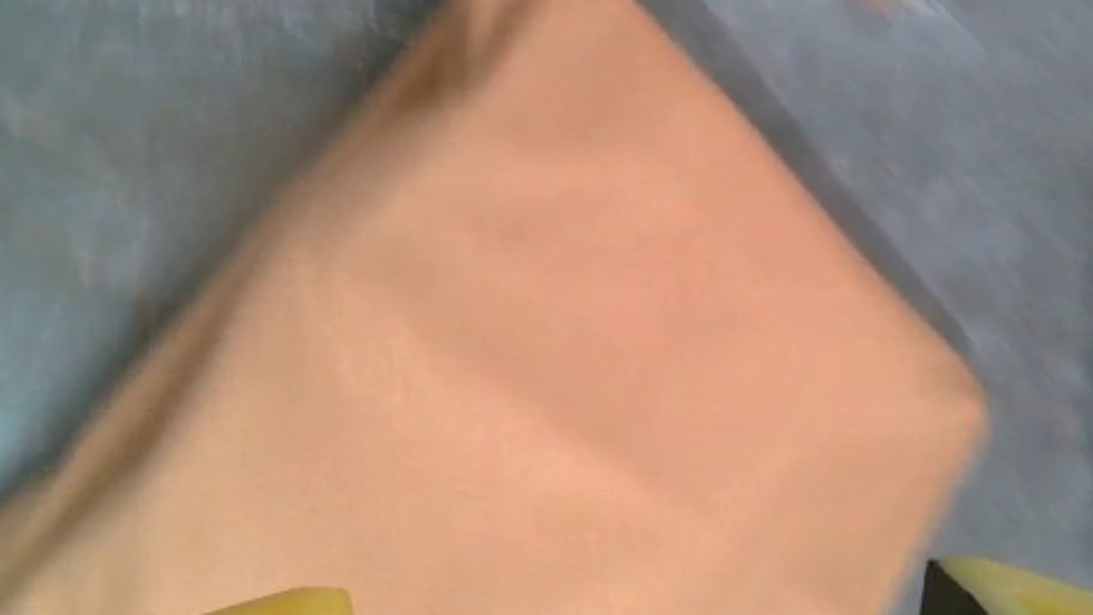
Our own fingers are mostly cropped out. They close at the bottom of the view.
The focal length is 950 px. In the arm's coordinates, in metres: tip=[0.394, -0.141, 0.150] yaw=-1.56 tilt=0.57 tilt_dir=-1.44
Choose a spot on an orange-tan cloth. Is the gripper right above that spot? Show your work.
Orange-tan cloth: at (551, 379)
Spot straight below the gripper: (340, 276)
Offset right in the image ≈ 0.041 m
Offset up in the image ≈ -0.033 m
Image right, in the arm's axes = (cos(yaw), sin(yaw)) = (cos(-1.56), sin(-1.56)) = (0.011, -1.000)
Image up, in the arm's axes = (-sin(yaw), cos(yaw)) = (1.000, 0.011)
Move = offset right × image right + offset up × image up = 0.041 × (0.011, -1.000) + (-0.033) × (1.000, 0.011) = (-0.033, -0.041) m
New position = tip + move = (0.394, -0.141) + (-0.033, -0.041) = (0.361, -0.182) m
Distance to move = √((-0.033)² + (-0.041)²) = 0.053 m
Lined up (within 0.02 m)? 0.053 ≥ 0.02, so no
